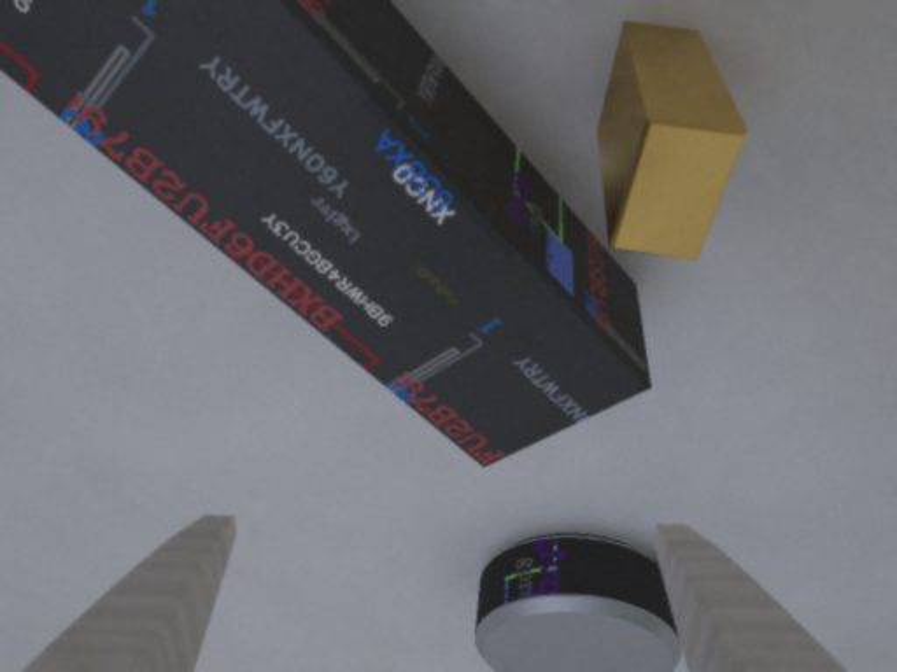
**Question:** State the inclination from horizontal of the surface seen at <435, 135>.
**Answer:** 90°.

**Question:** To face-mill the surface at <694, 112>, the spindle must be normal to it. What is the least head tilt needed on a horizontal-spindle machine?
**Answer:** 0°.

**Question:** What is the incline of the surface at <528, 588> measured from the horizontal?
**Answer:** 90°.

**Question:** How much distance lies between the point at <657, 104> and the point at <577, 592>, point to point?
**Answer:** 199 millimetres.

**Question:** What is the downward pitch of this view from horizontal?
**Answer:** 49°.

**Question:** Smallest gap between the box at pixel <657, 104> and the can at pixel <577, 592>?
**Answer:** 170 millimetres.

